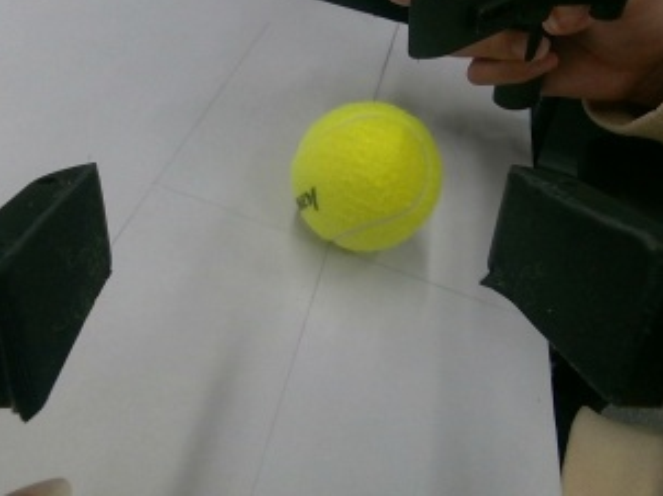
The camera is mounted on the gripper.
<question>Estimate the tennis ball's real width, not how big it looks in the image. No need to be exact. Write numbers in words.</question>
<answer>six centimetres</answer>
